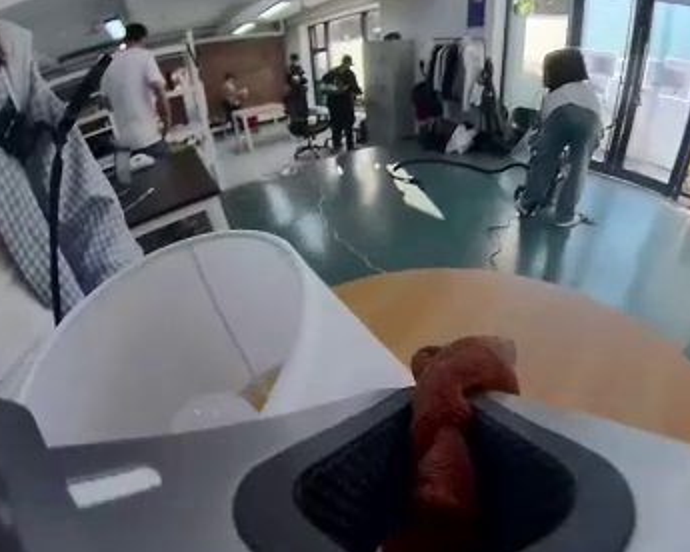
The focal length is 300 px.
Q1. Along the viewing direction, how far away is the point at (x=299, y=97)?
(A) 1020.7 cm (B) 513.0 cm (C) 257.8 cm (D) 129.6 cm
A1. B

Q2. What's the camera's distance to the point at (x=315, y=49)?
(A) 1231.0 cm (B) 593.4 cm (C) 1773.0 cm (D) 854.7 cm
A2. B

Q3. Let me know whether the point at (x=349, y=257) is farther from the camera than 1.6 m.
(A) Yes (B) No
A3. A

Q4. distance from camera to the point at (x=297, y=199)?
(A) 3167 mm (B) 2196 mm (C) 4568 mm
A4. A

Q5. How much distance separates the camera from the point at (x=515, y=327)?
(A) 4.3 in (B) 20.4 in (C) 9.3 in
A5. B

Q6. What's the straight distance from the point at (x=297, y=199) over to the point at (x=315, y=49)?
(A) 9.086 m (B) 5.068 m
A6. B

